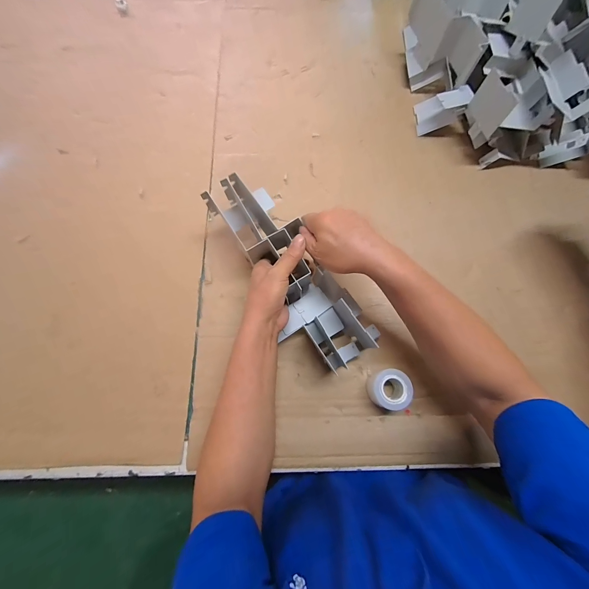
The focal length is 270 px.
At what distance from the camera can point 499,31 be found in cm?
50.8

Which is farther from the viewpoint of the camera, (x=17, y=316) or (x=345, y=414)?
(x=17, y=316)

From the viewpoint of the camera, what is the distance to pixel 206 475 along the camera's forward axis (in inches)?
12.99

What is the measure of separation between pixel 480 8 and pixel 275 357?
2.585 ft

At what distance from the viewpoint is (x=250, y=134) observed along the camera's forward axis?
1.859ft

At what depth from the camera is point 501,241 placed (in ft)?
1.664

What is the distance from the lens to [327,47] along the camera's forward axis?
64.0 centimetres

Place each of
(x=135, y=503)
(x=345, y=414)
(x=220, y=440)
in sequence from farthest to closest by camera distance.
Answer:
(x=135, y=503), (x=345, y=414), (x=220, y=440)

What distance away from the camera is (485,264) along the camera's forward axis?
50.4 cm

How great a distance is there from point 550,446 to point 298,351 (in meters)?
0.304

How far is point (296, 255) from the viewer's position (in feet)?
1.190

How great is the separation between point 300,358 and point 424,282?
221mm

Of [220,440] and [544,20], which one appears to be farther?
[544,20]

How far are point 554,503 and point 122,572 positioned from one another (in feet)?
4.894

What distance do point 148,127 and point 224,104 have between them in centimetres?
16.6

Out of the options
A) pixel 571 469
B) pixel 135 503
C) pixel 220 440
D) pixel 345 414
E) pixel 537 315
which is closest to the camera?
pixel 571 469

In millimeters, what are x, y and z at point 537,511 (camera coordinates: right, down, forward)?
(203, 182, 229)

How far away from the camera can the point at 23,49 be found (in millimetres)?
668

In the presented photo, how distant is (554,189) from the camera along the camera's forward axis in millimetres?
534

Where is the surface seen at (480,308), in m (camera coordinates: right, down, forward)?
(0.342, 0.026, 0.502)

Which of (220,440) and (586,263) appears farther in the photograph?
(586,263)

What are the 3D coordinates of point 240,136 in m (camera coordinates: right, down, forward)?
(-0.112, -0.328, 0.566)

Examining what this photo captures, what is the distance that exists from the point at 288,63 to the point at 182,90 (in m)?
0.251
